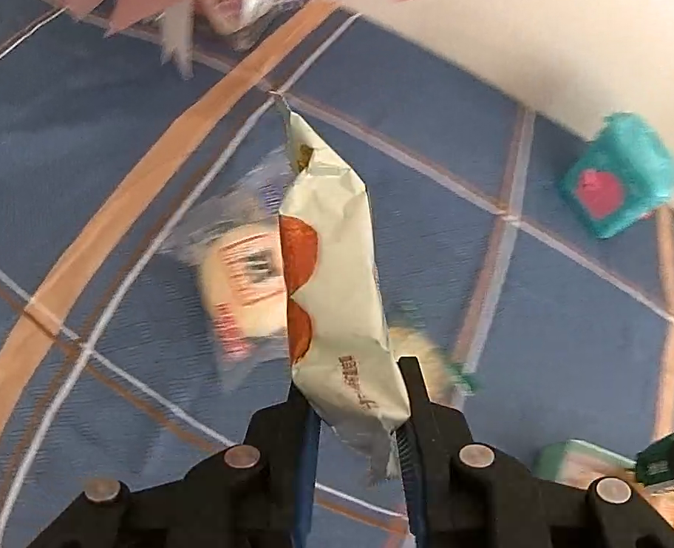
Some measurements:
The camera is separated from pixel (435, 225) by 311 millimetres.
The distance from pixel (435, 225) to pixel (667, 398) is 261 millimetres.
By my estimate, pixel (667, 398) is 307 millimetres from the camera.
Measured from the camera, pixel (277, 530) is 64 millimetres away.
The extra depth of pixel (292, 24) over pixel (131, 154) is 103 millimetres.
The distance between the lens and pixel (555, 293) is 316 millimetres.
Looking through the camera, pixel (239, 97) is about 315 millimetres away.
